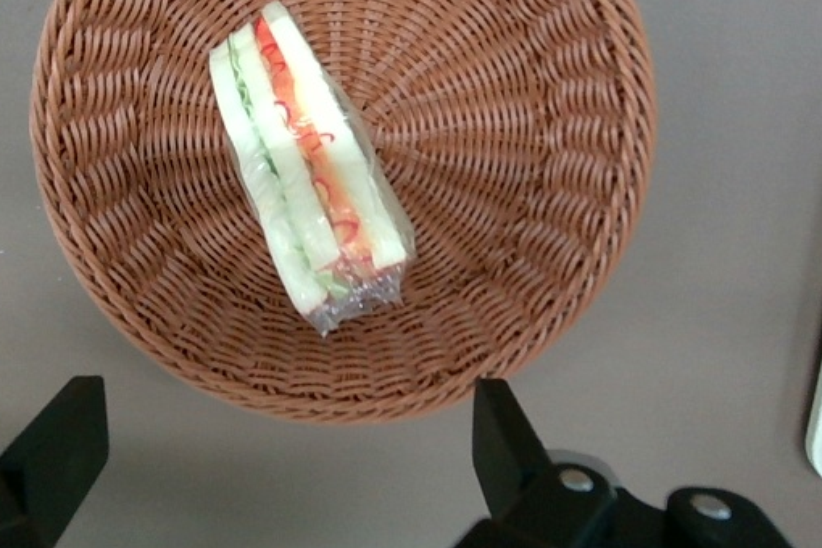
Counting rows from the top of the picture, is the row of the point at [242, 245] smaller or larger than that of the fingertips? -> smaller
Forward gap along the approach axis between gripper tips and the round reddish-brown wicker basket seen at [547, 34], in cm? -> about 16.9 cm
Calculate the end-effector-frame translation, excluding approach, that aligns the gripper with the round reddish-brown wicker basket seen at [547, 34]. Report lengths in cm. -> right: 11.7 cm, up: 10.3 cm
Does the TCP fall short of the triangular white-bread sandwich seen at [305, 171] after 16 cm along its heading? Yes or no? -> no
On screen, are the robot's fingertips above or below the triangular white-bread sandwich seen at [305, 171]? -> below
